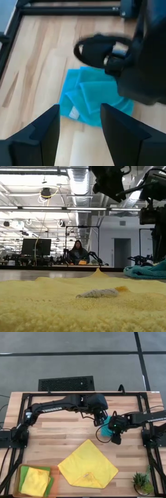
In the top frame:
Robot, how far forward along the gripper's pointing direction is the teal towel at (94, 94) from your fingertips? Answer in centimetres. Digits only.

21.7

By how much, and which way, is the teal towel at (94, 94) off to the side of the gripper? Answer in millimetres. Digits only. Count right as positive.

54

